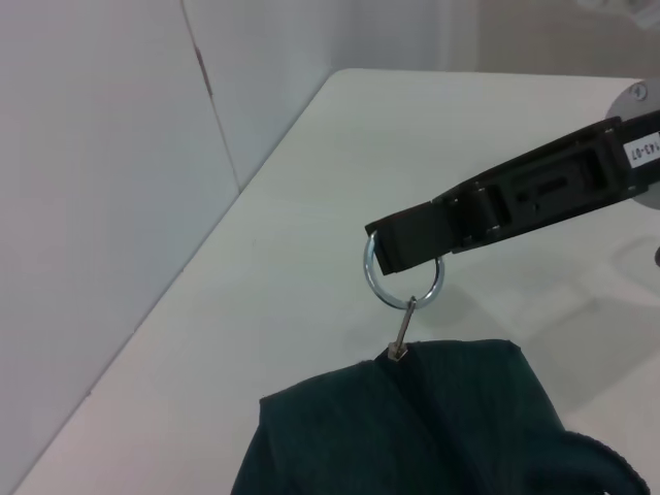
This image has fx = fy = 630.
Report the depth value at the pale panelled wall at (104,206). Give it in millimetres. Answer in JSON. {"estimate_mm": 447}
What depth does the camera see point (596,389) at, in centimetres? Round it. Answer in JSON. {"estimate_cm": 41}
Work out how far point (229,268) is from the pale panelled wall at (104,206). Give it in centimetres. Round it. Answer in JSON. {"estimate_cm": 13}
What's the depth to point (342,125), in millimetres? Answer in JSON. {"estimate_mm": 680}
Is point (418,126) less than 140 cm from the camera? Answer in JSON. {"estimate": true}
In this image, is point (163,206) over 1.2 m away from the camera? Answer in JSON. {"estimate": false}
